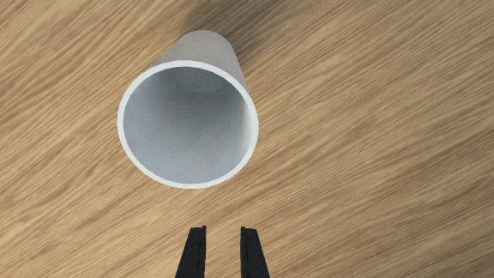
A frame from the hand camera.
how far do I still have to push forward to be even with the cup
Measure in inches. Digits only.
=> 7.1
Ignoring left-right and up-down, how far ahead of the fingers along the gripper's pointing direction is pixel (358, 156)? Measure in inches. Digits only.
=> 8.5
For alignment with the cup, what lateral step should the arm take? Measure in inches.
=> left by 1.0
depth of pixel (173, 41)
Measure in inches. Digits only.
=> 12.4
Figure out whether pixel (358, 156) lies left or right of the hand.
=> right
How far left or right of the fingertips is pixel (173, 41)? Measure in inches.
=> left by 1.5
